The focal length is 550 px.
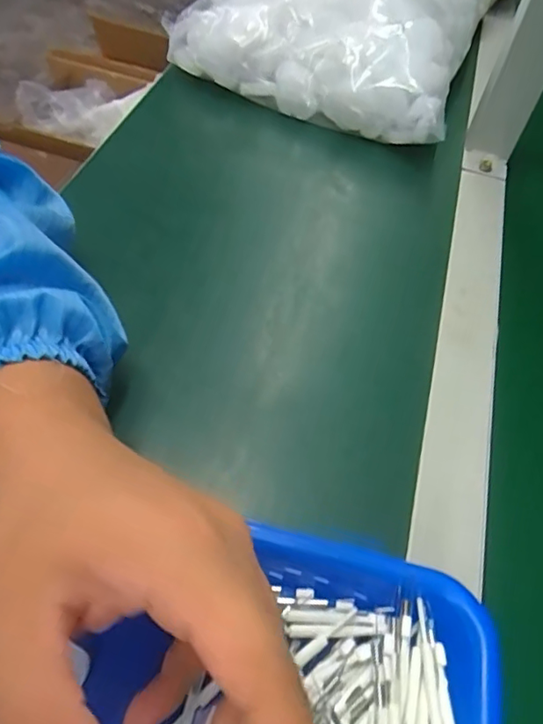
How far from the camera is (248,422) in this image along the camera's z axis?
34.6 centimetres

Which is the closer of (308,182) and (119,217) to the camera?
(119,217)

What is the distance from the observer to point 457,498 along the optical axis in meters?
0.434

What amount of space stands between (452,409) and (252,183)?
23.6 cm

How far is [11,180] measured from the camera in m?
0.322

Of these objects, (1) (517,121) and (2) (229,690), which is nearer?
(2) (229,690)

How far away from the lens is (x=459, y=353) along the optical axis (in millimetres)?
373

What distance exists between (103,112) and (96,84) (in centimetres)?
14.5

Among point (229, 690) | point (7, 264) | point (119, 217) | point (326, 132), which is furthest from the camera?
point (326, 132)

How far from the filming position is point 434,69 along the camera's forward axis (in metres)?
0.457

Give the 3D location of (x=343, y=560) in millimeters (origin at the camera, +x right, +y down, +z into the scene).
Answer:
(34, 92, 258)

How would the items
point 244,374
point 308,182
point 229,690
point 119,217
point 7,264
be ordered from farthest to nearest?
point 308,182
point 119,217
point 244,374
point 7,264
point 229,690

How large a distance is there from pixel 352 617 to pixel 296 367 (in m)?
0.151

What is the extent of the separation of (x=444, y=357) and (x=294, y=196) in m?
0.169

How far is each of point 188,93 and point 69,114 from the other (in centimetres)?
37.3

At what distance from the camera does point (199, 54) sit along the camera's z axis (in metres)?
0.480

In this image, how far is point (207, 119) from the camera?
19.24 inches

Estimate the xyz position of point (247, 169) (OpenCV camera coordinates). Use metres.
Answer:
(-0.020, -0.159, 0.449)

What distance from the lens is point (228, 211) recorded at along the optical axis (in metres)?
0.420

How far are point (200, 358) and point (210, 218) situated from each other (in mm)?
126

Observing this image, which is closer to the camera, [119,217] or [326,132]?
[119,217]

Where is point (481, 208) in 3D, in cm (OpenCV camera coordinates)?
(17.9, -13.1, 46.0)

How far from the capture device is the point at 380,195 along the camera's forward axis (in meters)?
0.444
